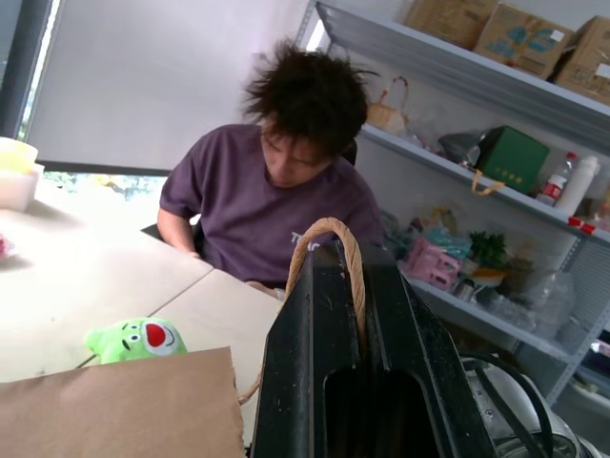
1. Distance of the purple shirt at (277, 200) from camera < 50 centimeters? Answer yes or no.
no
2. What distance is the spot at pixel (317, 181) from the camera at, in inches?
34.0 inches, roughly.
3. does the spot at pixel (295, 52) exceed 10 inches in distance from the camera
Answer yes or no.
yes
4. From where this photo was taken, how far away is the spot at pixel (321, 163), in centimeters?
I'd estimate 75.1 centimeters.
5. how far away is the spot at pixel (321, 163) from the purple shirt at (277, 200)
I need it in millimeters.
Around 168 millimeters.
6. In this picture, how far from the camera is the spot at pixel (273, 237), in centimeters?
89.0 centimeters or so.
